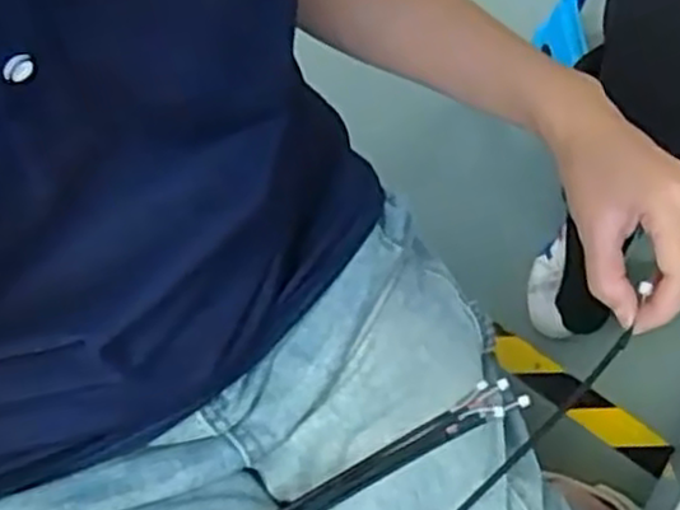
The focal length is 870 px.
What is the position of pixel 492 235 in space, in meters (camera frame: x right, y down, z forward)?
(0.202, -0.025, 1.126)

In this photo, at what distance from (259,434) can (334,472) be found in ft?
0.167

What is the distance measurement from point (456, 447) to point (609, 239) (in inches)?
6.67

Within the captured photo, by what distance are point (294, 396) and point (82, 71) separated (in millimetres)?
224

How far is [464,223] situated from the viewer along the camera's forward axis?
3.727 feet

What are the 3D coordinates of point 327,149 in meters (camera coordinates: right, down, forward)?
(-0.006, -0.063, 0.526)

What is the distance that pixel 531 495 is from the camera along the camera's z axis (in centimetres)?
52.2

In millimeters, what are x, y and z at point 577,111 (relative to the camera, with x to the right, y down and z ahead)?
(120, -72, 427)

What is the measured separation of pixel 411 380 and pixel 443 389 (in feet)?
0.069

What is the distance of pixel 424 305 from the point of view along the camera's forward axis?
52.9 cm

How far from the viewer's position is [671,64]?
2.146 feet

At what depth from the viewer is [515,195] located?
113.2cm

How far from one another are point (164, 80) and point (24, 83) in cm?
6.0

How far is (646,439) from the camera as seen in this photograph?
98.9 centimetres

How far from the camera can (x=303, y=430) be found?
491mm

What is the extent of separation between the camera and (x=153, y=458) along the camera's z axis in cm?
46.7

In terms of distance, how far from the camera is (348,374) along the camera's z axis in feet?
1.612
